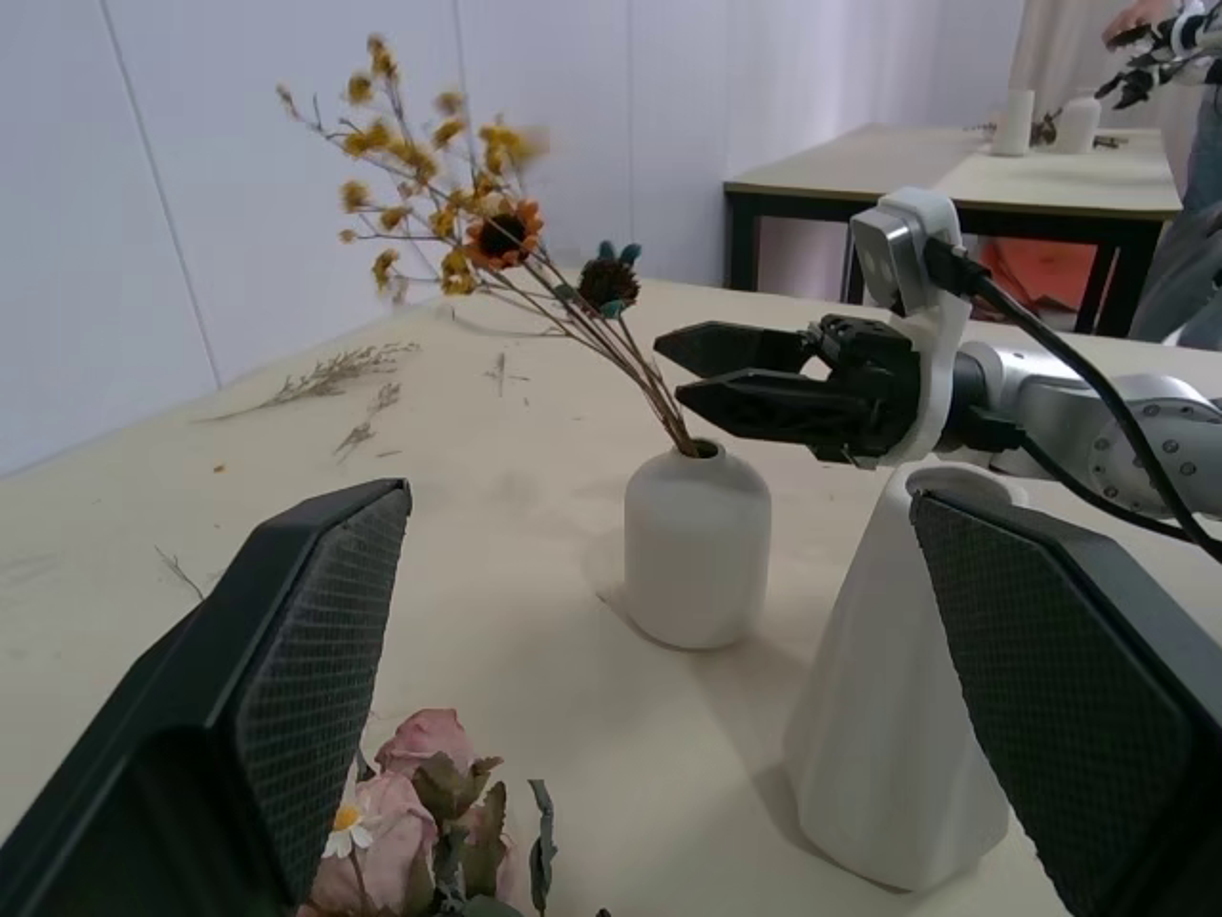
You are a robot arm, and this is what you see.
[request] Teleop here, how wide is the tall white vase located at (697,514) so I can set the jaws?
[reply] 68 mm.
